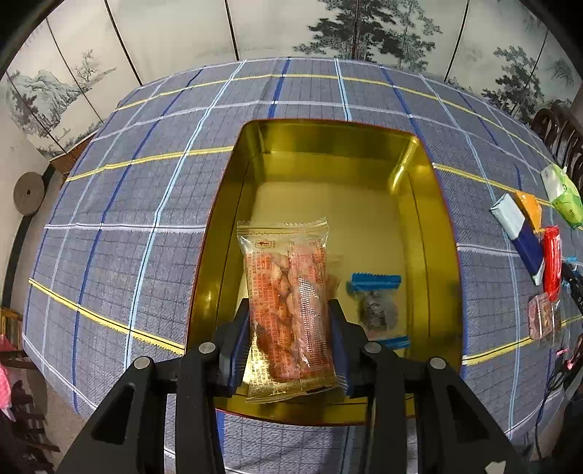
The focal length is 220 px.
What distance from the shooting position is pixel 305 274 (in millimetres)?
110

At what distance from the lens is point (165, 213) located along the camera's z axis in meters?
0.212

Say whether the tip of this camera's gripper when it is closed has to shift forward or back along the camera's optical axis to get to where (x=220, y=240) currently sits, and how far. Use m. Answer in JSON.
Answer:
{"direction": "forward", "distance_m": 0.033}

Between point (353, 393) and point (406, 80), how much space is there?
1.713ft

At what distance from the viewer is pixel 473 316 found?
15.2 centimetres

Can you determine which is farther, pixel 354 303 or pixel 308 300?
pixel 354 303

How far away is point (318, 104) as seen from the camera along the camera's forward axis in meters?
0.274

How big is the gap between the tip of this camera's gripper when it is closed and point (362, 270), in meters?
0.078

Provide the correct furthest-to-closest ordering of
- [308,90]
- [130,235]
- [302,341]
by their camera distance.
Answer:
[308,90] > [130,235] > [302,341]

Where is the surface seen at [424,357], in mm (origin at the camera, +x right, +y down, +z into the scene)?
(110, 90, 144)

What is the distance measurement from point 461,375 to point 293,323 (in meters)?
0.173

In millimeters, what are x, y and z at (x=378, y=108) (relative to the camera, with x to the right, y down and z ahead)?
(132, -208, 270)

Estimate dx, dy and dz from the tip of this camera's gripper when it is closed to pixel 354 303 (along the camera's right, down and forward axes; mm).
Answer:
(51, 9, 39)

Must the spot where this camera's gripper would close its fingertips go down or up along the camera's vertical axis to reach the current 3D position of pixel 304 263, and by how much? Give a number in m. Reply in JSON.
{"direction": "up", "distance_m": 0.027}

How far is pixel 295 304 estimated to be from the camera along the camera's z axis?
105mm

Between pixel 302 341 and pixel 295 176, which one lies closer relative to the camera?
pixel 302 341

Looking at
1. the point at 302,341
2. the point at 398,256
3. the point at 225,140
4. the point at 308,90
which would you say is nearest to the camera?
the point at 302,341

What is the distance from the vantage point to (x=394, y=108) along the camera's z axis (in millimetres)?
272

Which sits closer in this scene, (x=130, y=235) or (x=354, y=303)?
(x=354, y=303)

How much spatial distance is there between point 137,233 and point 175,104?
274 mm

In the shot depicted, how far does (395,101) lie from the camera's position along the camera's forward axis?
0.282 m

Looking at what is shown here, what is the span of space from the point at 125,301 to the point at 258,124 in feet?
0.717

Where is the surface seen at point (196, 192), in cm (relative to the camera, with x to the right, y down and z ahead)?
(-10.1, -5.9, 21.9)

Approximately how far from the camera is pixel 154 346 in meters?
0.159

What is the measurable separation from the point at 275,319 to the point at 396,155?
0.205m

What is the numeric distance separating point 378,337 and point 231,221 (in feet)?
0.489

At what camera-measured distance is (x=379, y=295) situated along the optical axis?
15.4cm
